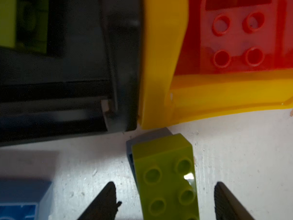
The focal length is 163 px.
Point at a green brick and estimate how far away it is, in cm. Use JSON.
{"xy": [167, 198], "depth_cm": 8.4}
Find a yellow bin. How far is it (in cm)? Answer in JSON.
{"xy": [158, 58], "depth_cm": 4.7}
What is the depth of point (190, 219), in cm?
9.0
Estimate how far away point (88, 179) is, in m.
0.12
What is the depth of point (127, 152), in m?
0.12
